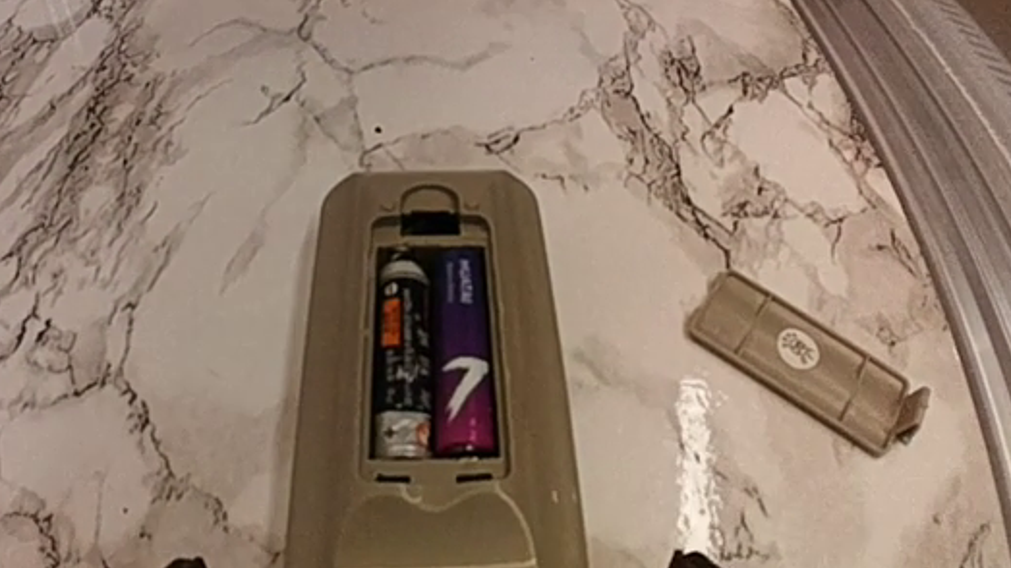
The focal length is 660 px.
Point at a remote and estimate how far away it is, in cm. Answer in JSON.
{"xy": [430, 553], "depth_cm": 8.5}
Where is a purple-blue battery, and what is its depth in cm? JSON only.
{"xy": [462, 350], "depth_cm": 11.4}
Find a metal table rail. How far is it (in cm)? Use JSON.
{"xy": [932, 147], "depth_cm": 18.6}
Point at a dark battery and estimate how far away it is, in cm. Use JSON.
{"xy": [403, 350], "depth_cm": 11.5}
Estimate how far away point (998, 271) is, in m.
0.149
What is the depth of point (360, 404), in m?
0.108
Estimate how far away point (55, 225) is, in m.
0.164
